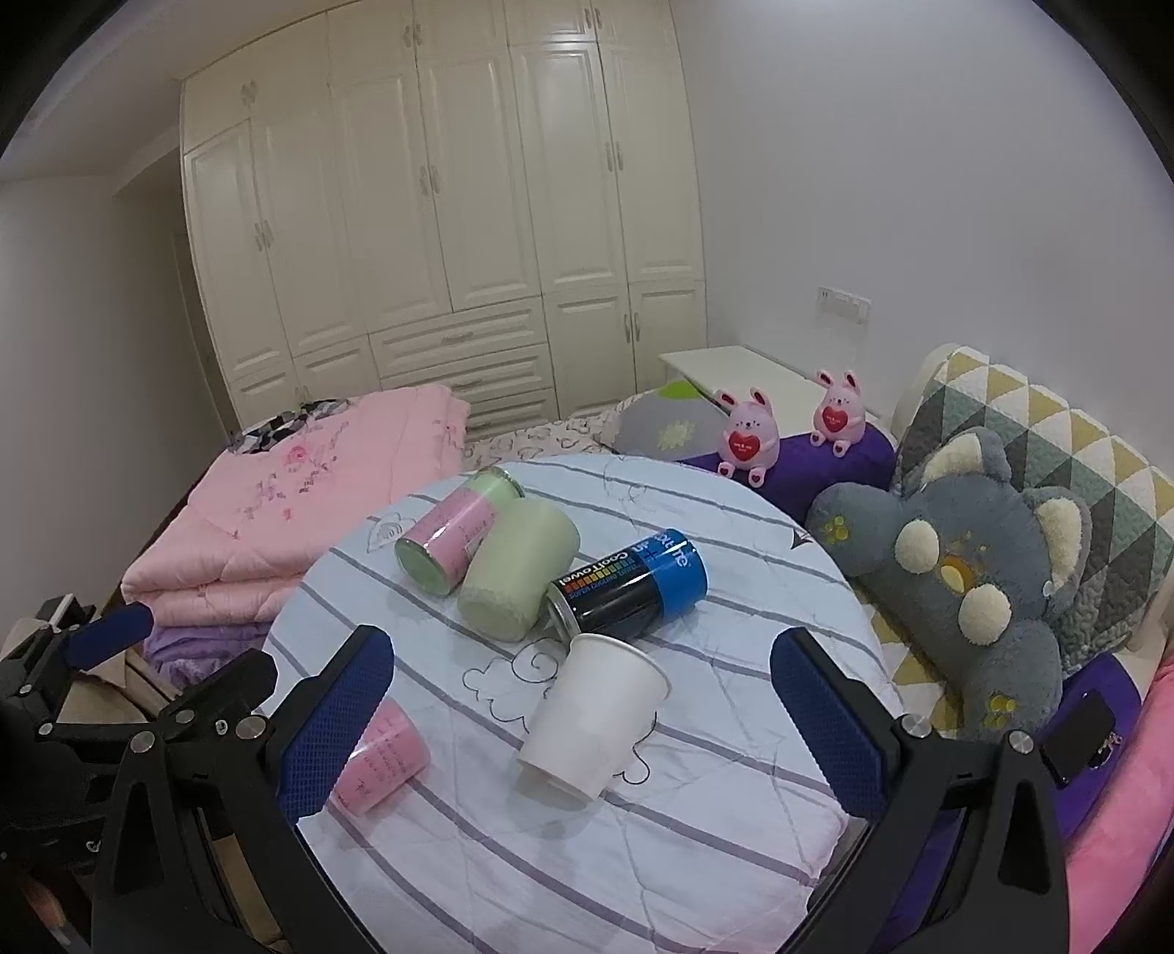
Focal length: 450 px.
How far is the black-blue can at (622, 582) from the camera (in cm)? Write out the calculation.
True size ≈ 6.2 cm
Opposite edges: (610, 554), (644, 630)
Size in pixels = √((644 − 610)² + (630 − 554)²) = 83 px
Depth = focal length × true size ÷ size in pixels = 450 × 6.2 ÷ 83 = 33.6 cm
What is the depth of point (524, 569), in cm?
34.3
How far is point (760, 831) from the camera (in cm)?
19.7
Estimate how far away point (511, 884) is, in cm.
18.6
